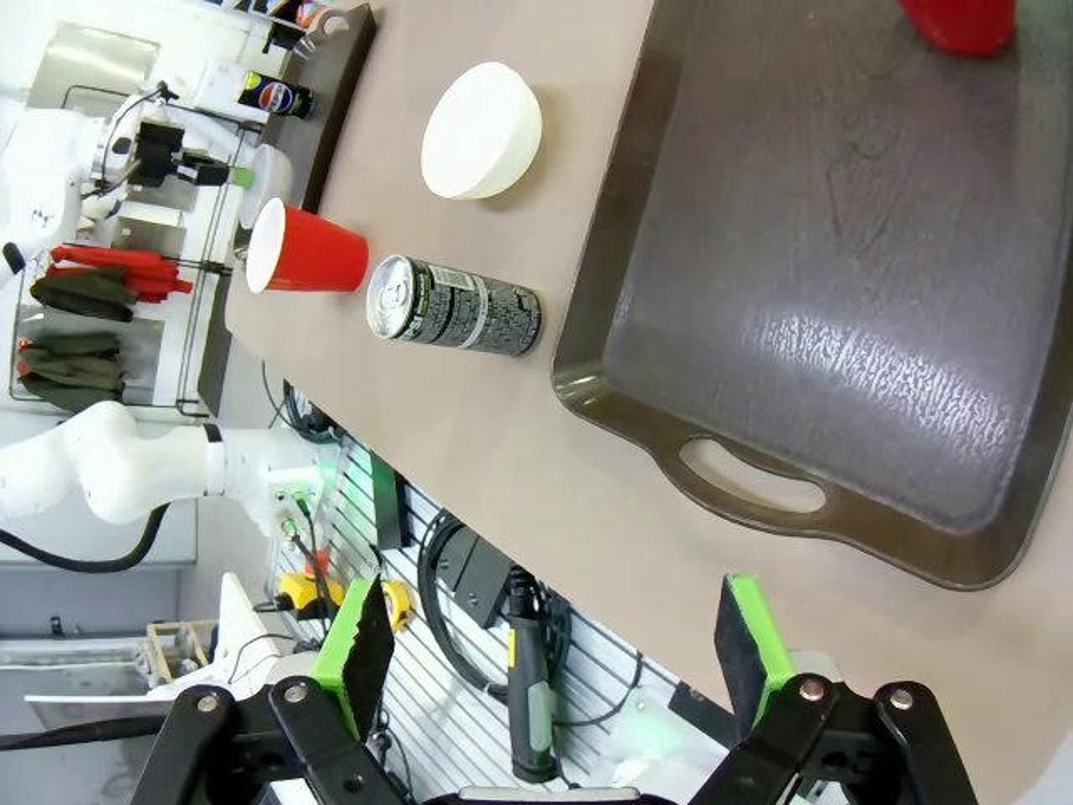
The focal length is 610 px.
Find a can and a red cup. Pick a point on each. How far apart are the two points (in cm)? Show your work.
Can: pixel (423, 302), depth ≈ 35.1 cm
Red cup: pixel (299, 252), depth ≈ 54.5 cm
Offset across the image ≈ 19.0 cm
Depth offset = 54.5 - 35.1 = 19.4 cm
Straight-line distance = sqrt(offset across the image^2 + depth offset^2) = sqrt(19.0^2 + 19.4^2) = 27.2 cm
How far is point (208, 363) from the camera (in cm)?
357.4
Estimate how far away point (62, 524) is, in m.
3.17
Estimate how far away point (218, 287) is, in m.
3.48
